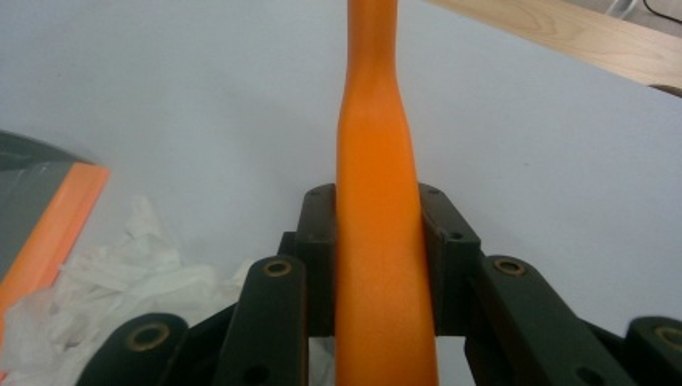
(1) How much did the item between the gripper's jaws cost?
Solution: Can't tell from the photo.
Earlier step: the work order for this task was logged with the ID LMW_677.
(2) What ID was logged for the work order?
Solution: The work order was logged with the ID LMW_677.
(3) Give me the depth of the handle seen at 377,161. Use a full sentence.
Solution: Measured from the camera, the handle seen at 377,161 is 10.0 centimetres away.
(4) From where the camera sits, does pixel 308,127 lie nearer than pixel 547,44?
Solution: yes
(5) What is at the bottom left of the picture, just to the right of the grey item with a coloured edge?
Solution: It is a crumpled, thin white material that looks like tissue or plastic.
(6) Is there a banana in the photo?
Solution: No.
